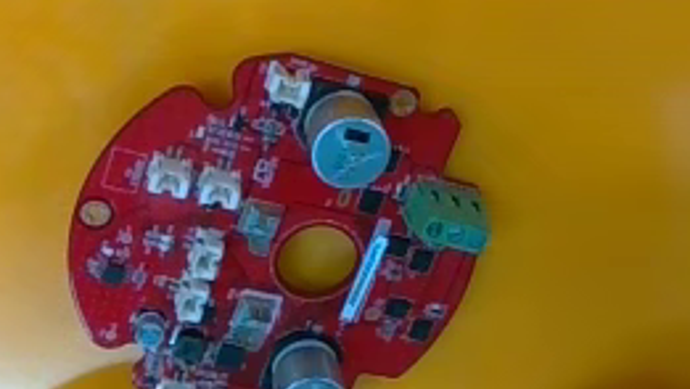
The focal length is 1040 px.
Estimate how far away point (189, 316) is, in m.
0.232
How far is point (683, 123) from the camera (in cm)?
23.9
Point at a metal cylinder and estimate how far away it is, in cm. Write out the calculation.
Pixel: (345, 141)
Edges: (324, 99), (368, 186)
Span in the image = √((368 − 324)² + (186 − 99)²) = 97 px
True span ≈ 2.0 cm
Depth = focal length × true span / span in the image = 1040 × 2.0 / 97 = 21.4 cm
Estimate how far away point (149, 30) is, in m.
0.222
